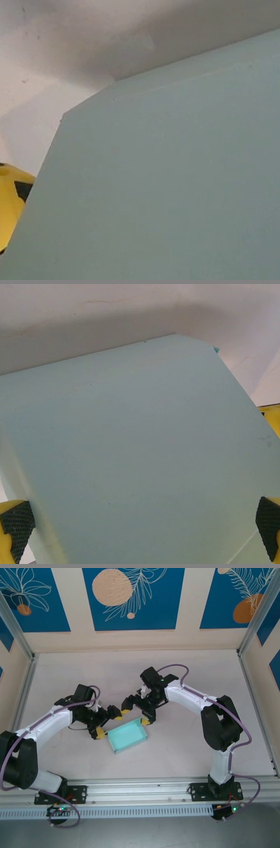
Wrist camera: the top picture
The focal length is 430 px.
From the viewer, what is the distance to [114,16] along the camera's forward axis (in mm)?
201

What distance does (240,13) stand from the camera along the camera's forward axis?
6.13 inches

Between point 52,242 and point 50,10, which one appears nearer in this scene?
point 52,242

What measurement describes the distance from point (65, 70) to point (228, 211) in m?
0.18

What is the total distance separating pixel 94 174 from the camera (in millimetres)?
152

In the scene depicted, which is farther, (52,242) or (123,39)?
(123,39)

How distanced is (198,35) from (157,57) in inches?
1.13

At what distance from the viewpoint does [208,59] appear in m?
0.15

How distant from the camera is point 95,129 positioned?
0.17m

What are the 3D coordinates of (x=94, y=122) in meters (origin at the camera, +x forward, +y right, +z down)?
(0.172, -0.018, -0.007)

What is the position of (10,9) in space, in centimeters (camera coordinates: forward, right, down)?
(25.7, -7.9, -7.9)

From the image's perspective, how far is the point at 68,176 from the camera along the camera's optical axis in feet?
0.54

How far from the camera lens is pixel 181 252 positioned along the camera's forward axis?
0.10 metres

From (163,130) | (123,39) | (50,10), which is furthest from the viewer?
(50,10)

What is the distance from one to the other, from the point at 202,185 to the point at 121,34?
0.12 metres

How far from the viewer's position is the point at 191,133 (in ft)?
0.40

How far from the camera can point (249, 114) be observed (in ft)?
0.36

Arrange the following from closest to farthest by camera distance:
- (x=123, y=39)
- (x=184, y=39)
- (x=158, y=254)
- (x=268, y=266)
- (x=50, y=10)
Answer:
(x=268, y=266)
(x=158, y=254)
(x=184, y=39)
(x=123, y=39)
(x=50, y=10)

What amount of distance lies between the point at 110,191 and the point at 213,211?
0.04 metres

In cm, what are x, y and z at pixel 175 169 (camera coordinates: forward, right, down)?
(11.9, 1.0, 0.8)

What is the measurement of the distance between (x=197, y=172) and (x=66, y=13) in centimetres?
14.4

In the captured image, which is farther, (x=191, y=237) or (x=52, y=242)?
(x=52, y=242)
